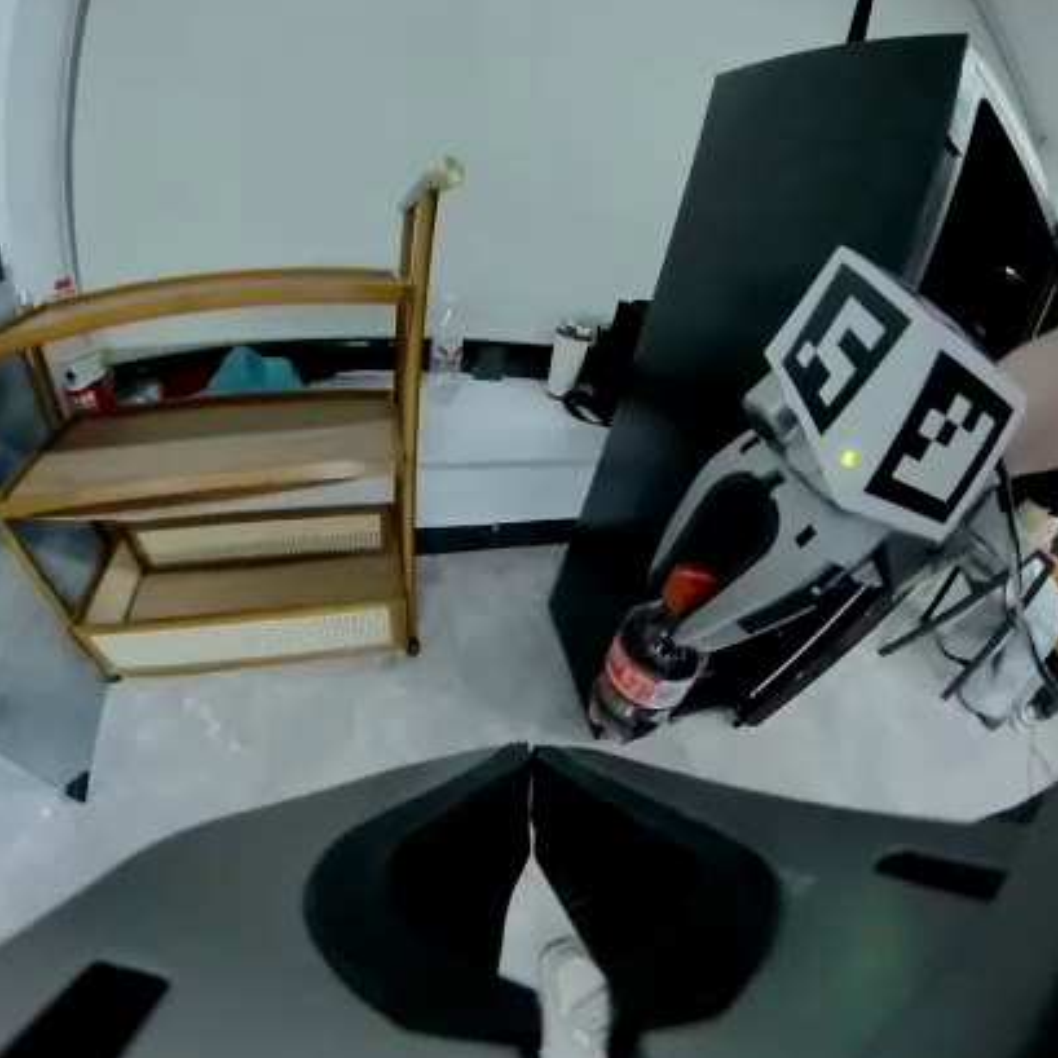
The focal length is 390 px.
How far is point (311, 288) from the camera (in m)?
0.33
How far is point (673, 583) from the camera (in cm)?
21.5
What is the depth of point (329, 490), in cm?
81.6
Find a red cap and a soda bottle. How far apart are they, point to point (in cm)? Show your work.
Red cap: at (694, 583), depth ≈ 20.7 cm
Soda bottle: at (647, 676), depth ≈ 21.2 cm
Gap in the image plane ≈ 5.9 cm
Depth gap = 21.2 − 20.7 = 0.5 cm
Total distance = √(gap in the image plane² + depth gap²) = √(5.9² + 0.5²) = 5.9 cm
